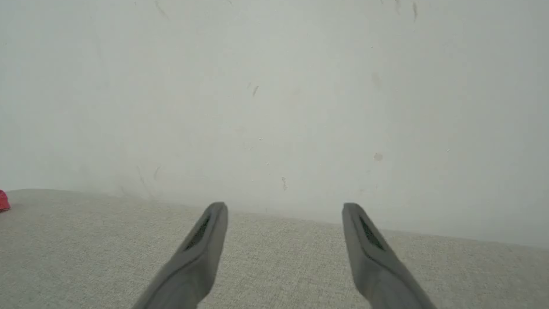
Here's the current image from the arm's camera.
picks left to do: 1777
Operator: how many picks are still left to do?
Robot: there are 1777 picks left to do.
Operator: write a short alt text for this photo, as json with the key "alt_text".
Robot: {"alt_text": "two gripper fingers over a textured surface, facing a plain wall with a few marks on it"}
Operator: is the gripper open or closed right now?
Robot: the gripper is open, with a clear gap between its two fingers.
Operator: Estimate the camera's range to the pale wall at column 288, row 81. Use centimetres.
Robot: 33.2
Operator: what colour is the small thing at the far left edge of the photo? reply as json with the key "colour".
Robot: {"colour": "red"}
